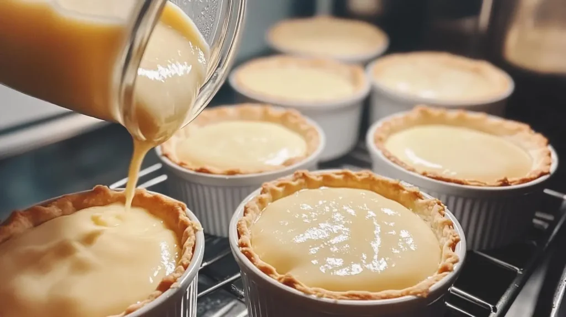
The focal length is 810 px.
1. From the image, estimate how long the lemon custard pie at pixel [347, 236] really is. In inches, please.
around 3.5 inches
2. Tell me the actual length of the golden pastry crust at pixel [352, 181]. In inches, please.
around 3.7 inches
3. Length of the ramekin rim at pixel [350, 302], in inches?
around 3.4 inches
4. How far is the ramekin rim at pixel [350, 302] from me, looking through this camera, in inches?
around 11.4 inches
